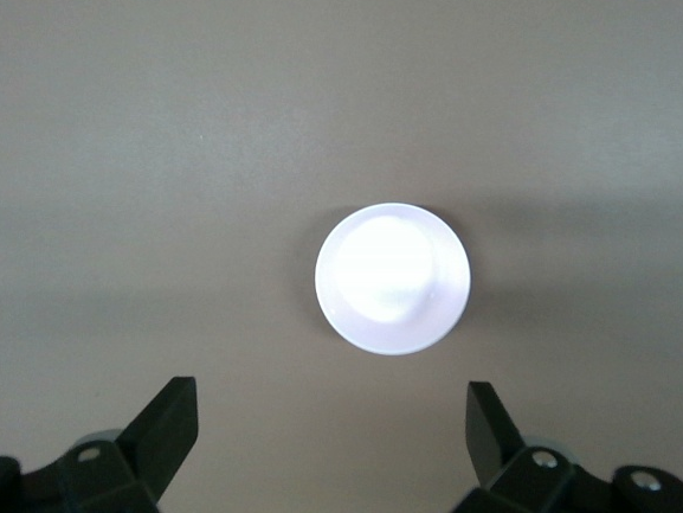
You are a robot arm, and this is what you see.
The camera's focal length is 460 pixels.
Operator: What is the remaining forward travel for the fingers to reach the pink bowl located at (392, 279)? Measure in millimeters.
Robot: It's 228mm.
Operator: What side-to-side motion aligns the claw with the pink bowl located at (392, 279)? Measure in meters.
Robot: Roughly 0.04m right for the pink bowl located at (392, 279).
